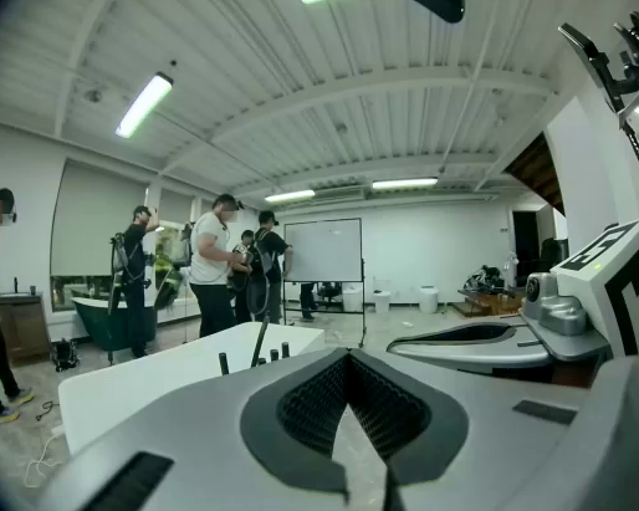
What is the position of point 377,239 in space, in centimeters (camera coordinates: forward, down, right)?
(432.7, -39.3, 137.5)

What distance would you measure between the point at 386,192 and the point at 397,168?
1467 millimetres

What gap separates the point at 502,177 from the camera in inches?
94.81

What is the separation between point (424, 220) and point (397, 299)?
197.7cm

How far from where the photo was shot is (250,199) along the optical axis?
475.9 centimetres

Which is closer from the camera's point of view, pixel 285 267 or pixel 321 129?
pixel 321 129

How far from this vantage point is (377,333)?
8.778 ft

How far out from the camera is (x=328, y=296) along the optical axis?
4.23m

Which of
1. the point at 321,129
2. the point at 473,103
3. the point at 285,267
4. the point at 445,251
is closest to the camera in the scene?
the point at 473,103

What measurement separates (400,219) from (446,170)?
1532 millimetres

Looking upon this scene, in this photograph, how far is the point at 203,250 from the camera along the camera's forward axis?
4.870 feet

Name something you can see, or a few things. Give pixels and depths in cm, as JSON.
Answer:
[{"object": "whiteboard", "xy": [322, 249], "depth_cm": 269.6}]

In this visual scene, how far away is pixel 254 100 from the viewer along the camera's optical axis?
171.8 centimetres

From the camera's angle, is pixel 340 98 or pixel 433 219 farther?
pixel 433 219

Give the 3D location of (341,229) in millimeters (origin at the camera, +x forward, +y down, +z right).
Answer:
(2611, -370, 302)

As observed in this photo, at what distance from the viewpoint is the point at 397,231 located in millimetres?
4163

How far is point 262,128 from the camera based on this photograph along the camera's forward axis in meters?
2.22

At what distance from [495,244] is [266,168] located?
5277 millimetres
